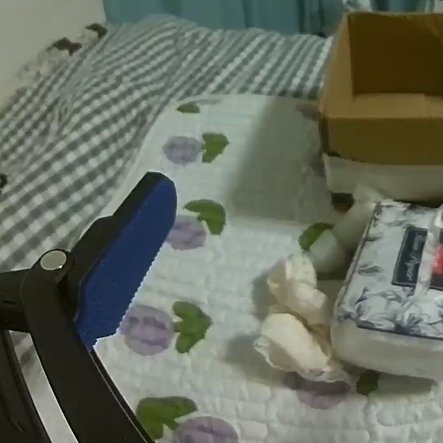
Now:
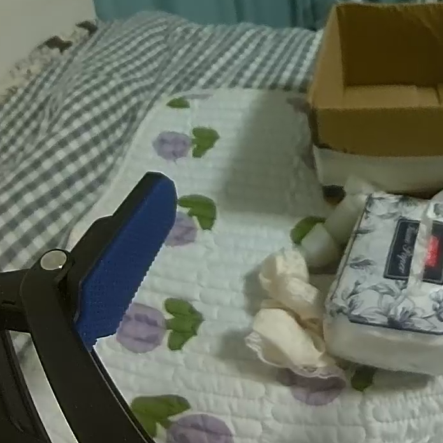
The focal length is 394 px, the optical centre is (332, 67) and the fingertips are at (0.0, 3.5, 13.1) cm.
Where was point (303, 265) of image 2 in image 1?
[311, 271]
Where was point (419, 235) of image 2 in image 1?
[426, 243]
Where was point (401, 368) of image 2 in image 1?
[406, 372]
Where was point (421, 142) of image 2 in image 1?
[430, 152]
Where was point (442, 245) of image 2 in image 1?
out of view
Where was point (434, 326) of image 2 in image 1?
[439, 332]
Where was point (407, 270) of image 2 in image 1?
[415, 277]
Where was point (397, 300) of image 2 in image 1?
[404, 306]
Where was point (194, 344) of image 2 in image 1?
[201, 347]
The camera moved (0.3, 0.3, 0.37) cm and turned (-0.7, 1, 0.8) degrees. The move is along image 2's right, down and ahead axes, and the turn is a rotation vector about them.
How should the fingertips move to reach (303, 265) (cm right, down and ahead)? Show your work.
In image 1: (311, 271)
Lens distortion: too large to triangulate
Depth by eye ≈ 24.8 cm
Right of the camera ≈ -2.0 cm
Down from the camera ≈ 13.8 cm
Offset = (right, down, depth) - fingertips = (-2.0, 13.8, 24.8) - (0.0, 3.5, 13.1) = (-2.0, 10.3, 11.7) cm
Between the fingers? no
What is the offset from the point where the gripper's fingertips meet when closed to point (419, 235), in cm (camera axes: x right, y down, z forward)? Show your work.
In image 1: (426, 243)
Lens distortion: too large to triangulate
Depth by eye ≈ 22.9 cm
Right of the camera ≈ 5.5 cm
Down from the camera ≈ 10.7 cm
Offset = (right, down, depth) - fingertips = (5.5, 10.7, 22.9) - (0.0, 3.5, 13.1) = (5.5, 7.2, 9.8) cm
Between the fingers? no
